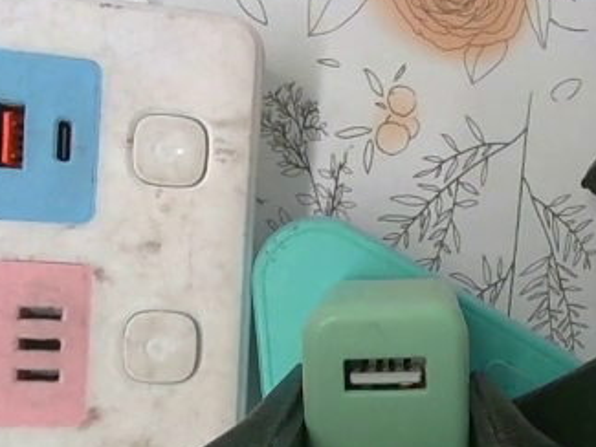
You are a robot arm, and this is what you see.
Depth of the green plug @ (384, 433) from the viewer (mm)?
112 millimetres
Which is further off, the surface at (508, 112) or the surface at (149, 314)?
the surface at (508, 112)
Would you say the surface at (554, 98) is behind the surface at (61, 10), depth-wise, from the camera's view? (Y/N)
Y
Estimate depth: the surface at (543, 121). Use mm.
203 millimetres
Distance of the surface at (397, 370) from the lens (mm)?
113 millimetres
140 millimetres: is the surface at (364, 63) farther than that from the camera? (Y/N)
Y
